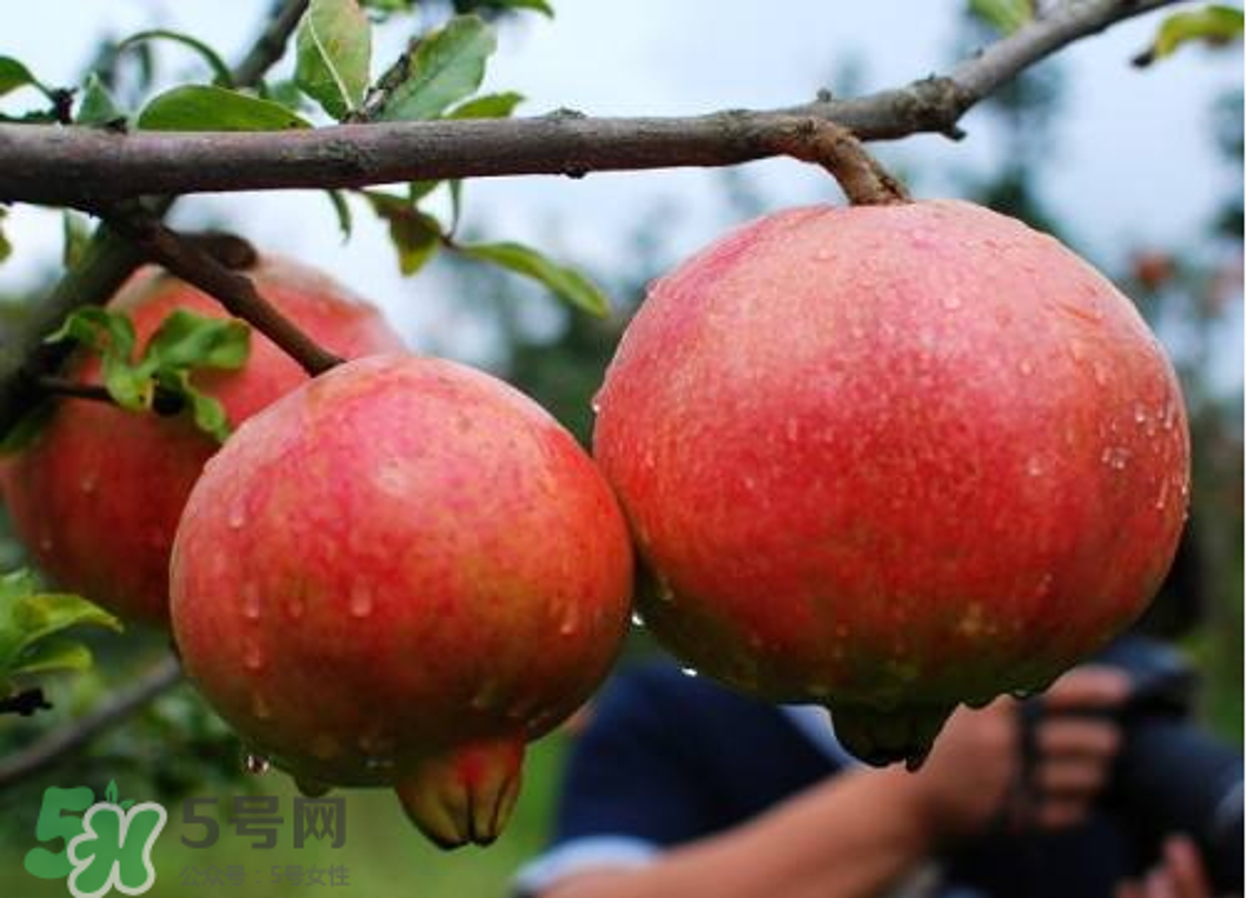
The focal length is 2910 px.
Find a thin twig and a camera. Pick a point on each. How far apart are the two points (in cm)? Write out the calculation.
Thin twig: at (217, 284), depth: about 56.4 cm
Camera: at (1173, 762), depth: about 131.9 cm
Difference across the image: about 37.1 cm
Depth difference = 131.9 - 56.4 = 75.5 cm
Straight-line distance = sqrt(difference across the image^2 + depth difference^2) = sqrt(37.1^2 + 75.5^2) = 84.1 cm
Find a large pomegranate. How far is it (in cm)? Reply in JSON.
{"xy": [894, 461], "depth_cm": 49.6}
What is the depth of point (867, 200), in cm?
53.0
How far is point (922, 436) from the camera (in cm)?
49.7
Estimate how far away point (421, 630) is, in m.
0.494
